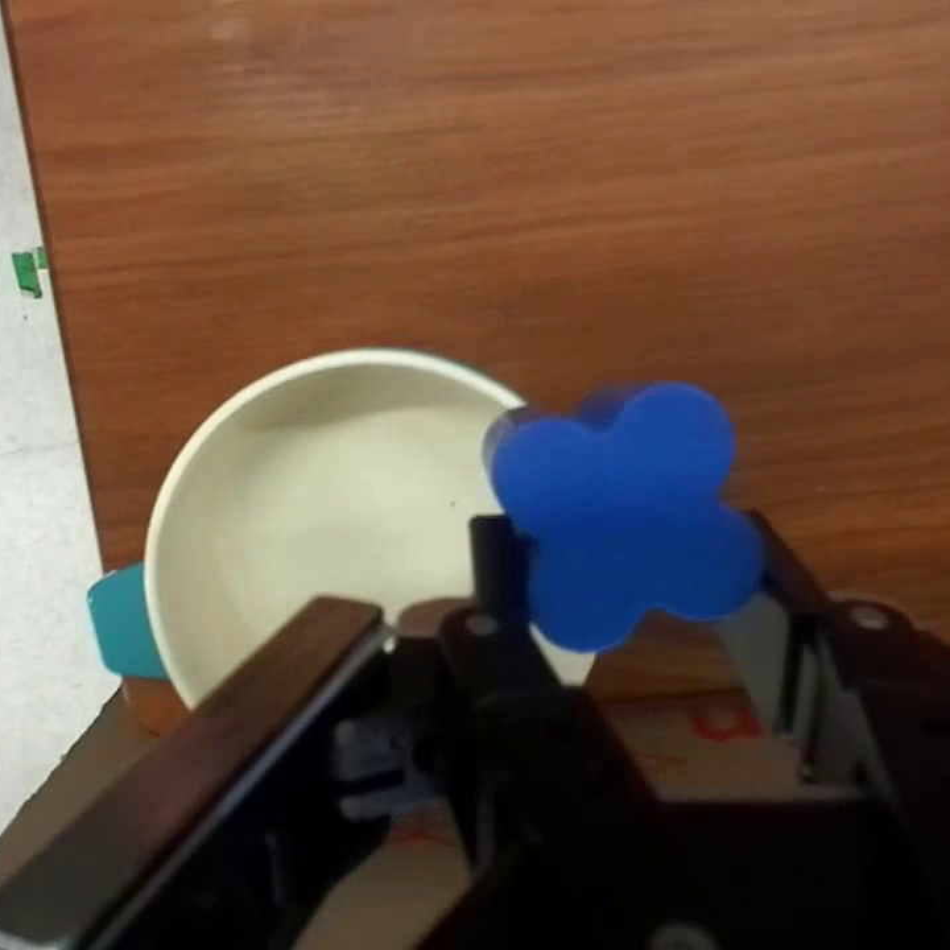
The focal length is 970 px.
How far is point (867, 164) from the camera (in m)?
0.300
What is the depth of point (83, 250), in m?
0.310
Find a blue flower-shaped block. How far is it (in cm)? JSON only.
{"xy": [610, 473], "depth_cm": 16.0}
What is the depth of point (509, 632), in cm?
12.6
